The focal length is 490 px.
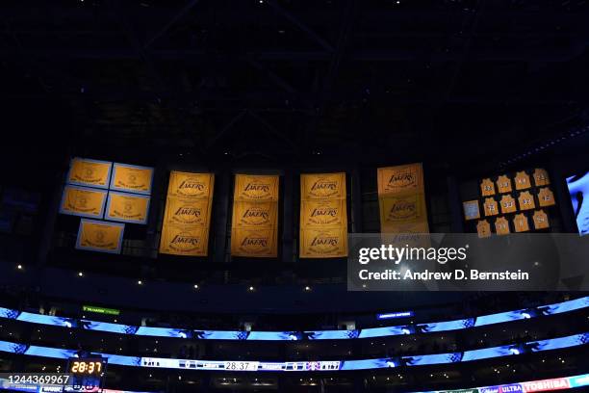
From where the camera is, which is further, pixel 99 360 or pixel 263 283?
pixel 263 283

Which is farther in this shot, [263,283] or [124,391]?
[263,283]

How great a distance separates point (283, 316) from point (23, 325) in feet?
50.5

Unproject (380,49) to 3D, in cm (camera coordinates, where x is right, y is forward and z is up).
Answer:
(413, 2330, 704)

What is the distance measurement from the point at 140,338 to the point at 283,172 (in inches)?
560

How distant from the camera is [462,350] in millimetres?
27000

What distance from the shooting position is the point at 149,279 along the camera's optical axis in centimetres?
3069

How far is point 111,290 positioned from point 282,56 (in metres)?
18.1

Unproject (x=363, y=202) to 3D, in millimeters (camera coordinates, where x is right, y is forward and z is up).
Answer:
(4776, 33688, -434)

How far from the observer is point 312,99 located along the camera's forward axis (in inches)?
958

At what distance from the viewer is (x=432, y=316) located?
29.1 meters

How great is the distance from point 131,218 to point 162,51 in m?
12.0

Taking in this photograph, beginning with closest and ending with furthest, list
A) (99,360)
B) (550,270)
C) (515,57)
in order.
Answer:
(99,360), (515,57), (550,270)

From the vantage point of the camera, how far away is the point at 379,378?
28.9 metres

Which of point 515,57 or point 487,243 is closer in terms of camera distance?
point 515,57

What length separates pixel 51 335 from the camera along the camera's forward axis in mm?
29094

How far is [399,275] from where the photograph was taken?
1190 inches

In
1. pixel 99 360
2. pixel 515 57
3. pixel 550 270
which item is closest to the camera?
pixel 99 360

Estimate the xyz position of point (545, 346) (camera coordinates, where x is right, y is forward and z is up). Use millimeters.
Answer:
(12557, 24312, -7496)

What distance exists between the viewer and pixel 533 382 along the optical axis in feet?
74.7

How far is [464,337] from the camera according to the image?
94.8 ft

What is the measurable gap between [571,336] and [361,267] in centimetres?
1243

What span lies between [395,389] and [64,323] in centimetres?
1927
